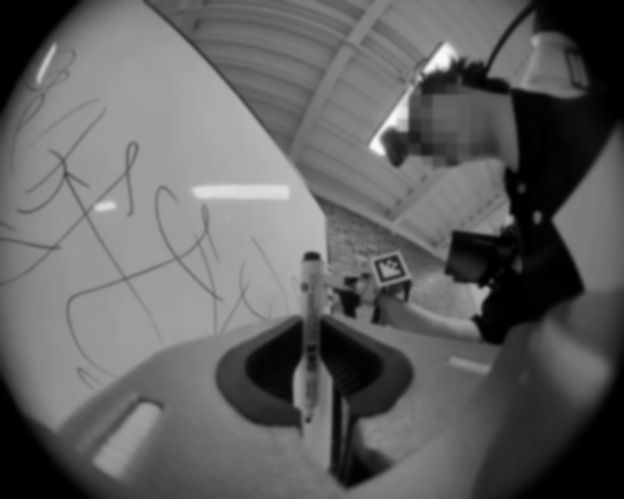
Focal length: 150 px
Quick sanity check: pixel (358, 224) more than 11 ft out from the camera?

No

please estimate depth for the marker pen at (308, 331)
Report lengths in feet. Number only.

0.3

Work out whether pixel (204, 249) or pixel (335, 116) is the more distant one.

pixel (335, 116)

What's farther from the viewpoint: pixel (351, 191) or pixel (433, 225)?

pixel (433, 225)

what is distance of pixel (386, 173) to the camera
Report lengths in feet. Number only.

5.3

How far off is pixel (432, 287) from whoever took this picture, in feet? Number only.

6.0

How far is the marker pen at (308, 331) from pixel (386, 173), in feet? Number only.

6.7

